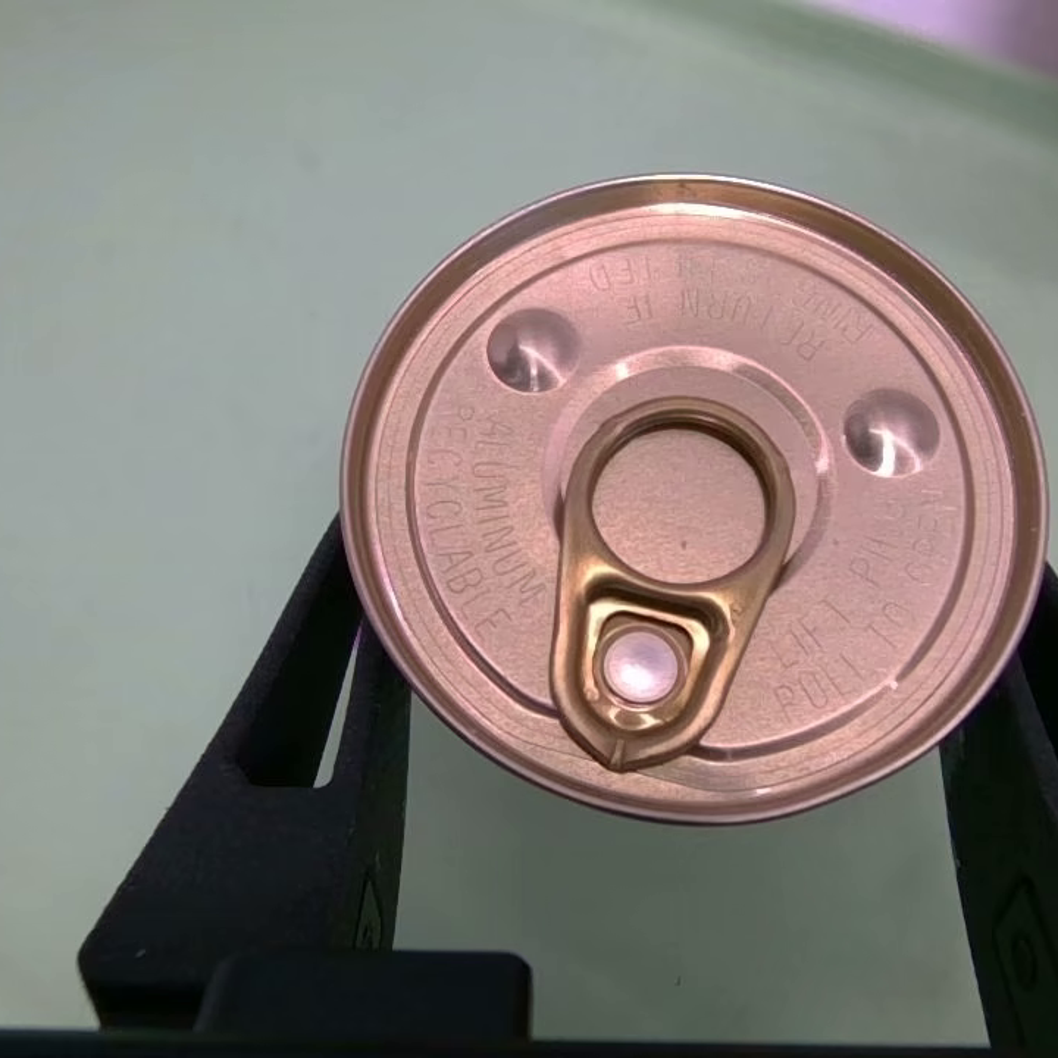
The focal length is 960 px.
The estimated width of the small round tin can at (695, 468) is 2.8 inches.
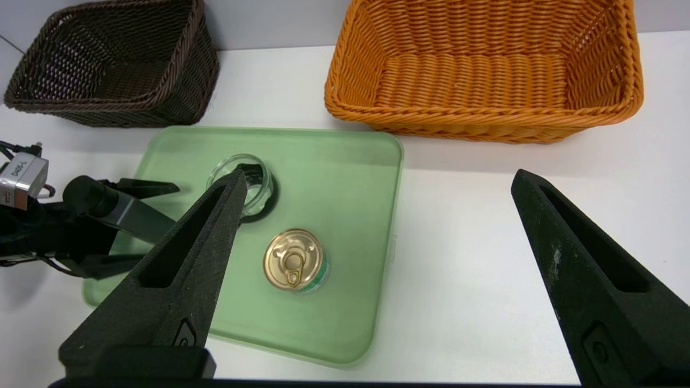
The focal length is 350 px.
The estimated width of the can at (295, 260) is 2.7 inches.
